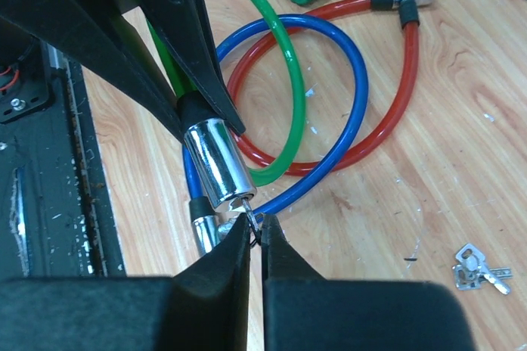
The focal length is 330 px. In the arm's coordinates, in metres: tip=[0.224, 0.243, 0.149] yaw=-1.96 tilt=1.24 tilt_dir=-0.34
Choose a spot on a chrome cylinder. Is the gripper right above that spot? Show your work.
Chrome cylinder: at (225, 178)
Where the gripper would land: (288, 260)
Offset right in the image ≈ -0.013 m
Offset up in the image ≈ 0.015 m
Image right, in the arm's axes = (cos(yaw), sin(yaw)) = (cos(-1.96), sin(-1.96)) = (-0.379, -0.925)
Image up, in the arm's axes = (-sin(yaw), cos(yaw)) = (0.925, -0.379)
Move = offset right · image right + offset up · image up = -0.013 · (-0.379, -0.925) + 0.015 · (0.925, -0.379) = (0.019, 0.006) m
Goal = tip + move = (0.224, 0.243) + (0.019, 0.006) = (0.243, 0.249) m
Length of the move = √(0.019² + 0.006²) = 0.01992 m
Lined up (within 0.02 m)? 0.01992 < 0.02, so yes
